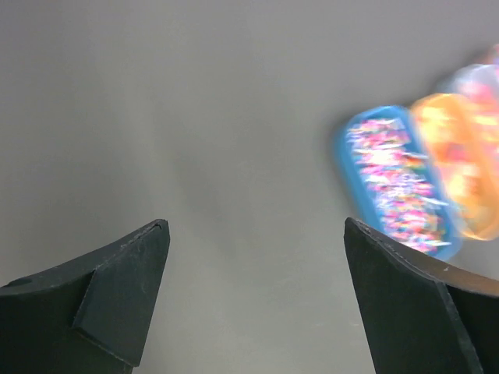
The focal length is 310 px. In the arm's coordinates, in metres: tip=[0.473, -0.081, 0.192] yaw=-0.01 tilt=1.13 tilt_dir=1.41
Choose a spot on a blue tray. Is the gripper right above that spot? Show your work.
Blue tray: pixel (341, 148)
Where the gripper would land: (205, 244)
Error right in the image ≈ 0.154 m
Error up in the image ≈ 0.113 m
Image right, in the arm's axes = (cos(yaw), sin(yaw)) = (cos(-0.01), sin(-0.01)) = (1.000, -0.010)
Image up, in the arm's axes = (-sin(yaw), cos(yaw)) = (0.010, 1.000)
Move = error right × image right + error up × image up = 0.154 × (1.000, -0.010) + 0.113 × (0.010, 1.000) = (0.155, 0.111) m
New position = tip + move = (0.473, -0.081) + (0.155, 0.111) = (0.628, 0.030) m
Distance to move = √(0.155² + 0.111²) = 0.191 m
Lined up (within 0.02 m)? 0.191 ≥ 0.02, so no
